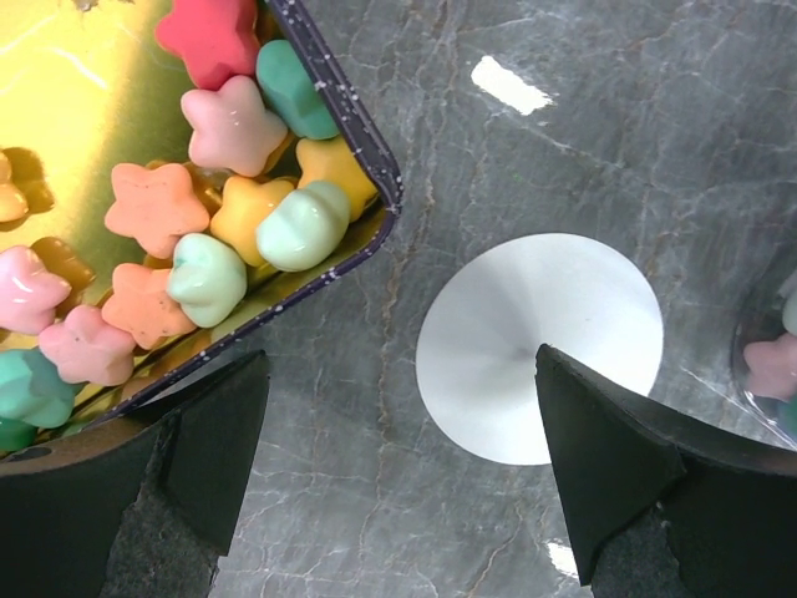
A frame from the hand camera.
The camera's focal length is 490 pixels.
aligned with the candies at column 160, row 209 within 3.2 centimetres?
no
How far ahead of the fingertips, along the gripper's axis, is the candies at column 160, row 209? A rough figure will do. Spell it out.
one centimetre
